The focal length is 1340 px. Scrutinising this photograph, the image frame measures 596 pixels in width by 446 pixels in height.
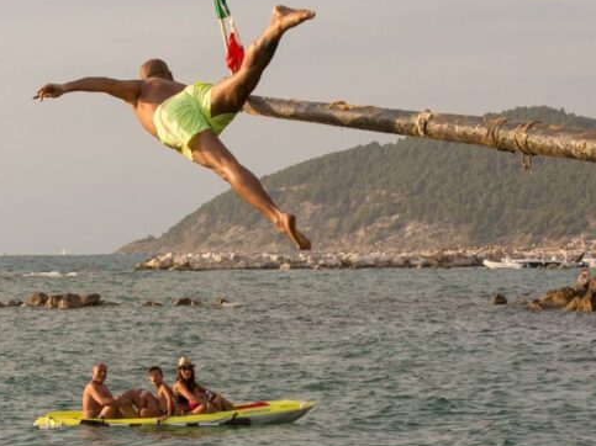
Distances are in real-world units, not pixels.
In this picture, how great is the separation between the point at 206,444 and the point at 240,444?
2.01 ft

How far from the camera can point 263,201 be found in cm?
485

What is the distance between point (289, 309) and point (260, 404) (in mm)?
42738

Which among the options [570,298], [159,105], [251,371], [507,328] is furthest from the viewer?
[570,298]

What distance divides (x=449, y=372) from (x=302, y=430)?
37.3ft

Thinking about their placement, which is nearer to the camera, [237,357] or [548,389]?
[548,389]

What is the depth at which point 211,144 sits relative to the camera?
5.12m

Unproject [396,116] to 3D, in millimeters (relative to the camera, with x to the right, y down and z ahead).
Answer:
(381, -412, 5176)

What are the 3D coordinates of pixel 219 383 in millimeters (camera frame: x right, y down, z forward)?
(-2127, 4345, 36402)

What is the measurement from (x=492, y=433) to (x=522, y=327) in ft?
90.0

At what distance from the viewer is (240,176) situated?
16.2 feet

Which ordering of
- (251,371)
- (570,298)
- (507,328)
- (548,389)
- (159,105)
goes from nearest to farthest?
1. (159,105)
2. (548,389)
3. (251,371)
4. (507,328)
5. (570,298)

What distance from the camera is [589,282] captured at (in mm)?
63601

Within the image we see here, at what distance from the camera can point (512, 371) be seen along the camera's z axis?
119ft

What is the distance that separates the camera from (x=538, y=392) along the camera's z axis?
31711 mm

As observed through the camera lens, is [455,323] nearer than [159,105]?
No

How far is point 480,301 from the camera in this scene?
74.2 m

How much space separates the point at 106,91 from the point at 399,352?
38.1 metres

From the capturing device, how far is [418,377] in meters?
35.4

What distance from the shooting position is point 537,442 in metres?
24.0

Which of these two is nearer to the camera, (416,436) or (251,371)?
(416,436)

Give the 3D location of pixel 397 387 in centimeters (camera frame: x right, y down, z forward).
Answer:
(246, 406, 3305)

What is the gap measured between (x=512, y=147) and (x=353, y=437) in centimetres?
2045
